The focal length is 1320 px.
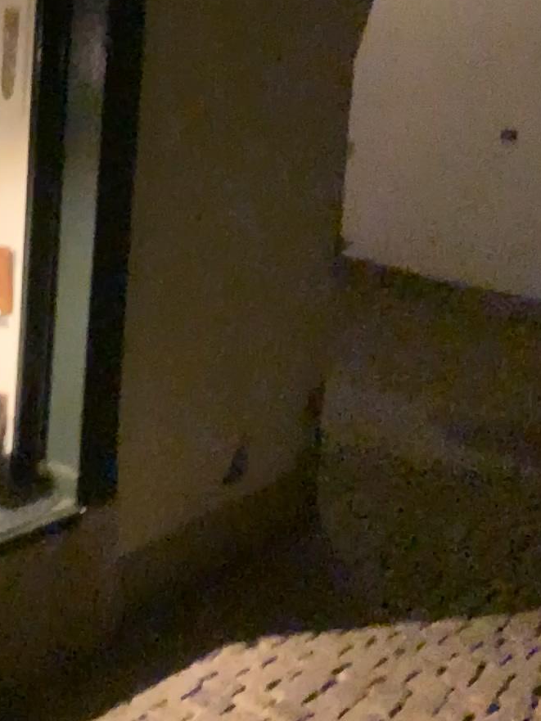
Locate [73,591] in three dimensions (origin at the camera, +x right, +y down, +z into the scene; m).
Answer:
(-0.52, 0.61, 3.56)

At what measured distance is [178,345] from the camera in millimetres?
3879

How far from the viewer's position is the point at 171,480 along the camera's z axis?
397 centimetres

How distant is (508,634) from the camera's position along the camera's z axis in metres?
4.09

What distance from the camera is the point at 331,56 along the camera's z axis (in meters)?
4.34

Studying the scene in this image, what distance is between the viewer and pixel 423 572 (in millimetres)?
4416

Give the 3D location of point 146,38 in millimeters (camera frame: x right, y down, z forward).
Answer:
(-329, -862, 3461)

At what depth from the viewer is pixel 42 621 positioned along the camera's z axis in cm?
345

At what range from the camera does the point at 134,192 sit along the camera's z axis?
355 cm

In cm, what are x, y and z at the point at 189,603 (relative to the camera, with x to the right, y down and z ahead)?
(-24, 72, 402)

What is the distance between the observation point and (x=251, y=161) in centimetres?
411

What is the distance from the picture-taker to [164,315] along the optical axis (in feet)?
12.4
